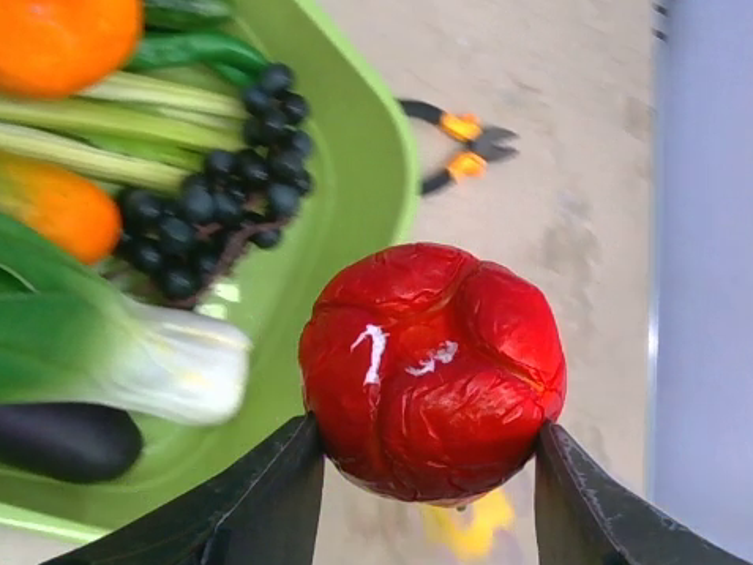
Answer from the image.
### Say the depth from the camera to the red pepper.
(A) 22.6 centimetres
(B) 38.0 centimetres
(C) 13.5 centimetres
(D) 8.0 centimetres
(C) 13.5 centimetres

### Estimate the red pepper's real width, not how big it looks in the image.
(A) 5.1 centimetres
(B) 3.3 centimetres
(A) 5.1 centimetres

